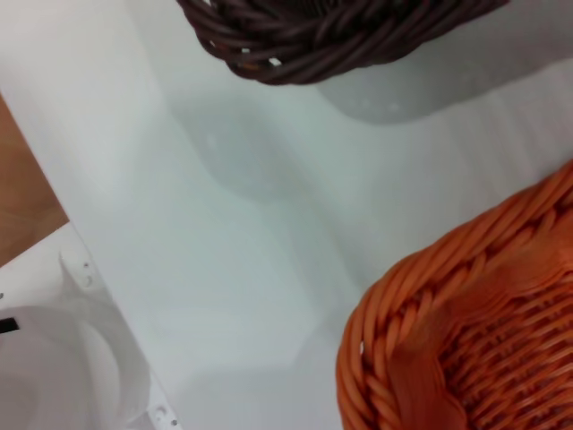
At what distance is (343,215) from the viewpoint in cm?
23.4

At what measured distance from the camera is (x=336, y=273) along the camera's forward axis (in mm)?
233

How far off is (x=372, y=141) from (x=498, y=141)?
51mm

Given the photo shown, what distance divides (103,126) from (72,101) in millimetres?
19

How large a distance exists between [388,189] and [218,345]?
0.101m

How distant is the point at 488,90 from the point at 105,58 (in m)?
0.172

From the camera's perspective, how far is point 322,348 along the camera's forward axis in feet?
0.763

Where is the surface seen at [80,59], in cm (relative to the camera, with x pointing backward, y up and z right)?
(-25.7, 7.4, -10.0)

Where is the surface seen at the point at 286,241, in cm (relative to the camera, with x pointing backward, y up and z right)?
(-23.9, -1.1, -0.3)

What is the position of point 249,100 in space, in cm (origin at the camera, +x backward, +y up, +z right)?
(-24.3, 5.2, -1.9)

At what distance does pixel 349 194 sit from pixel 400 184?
0.022 m

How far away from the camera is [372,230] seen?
0.756 feet

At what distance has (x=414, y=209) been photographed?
227 millimetres

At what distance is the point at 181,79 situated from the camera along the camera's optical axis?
9.80 inches

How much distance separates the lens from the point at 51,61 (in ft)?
0.851

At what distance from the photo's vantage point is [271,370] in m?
0.237

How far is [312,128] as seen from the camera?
23.8 cm

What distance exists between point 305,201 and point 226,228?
0.038 m
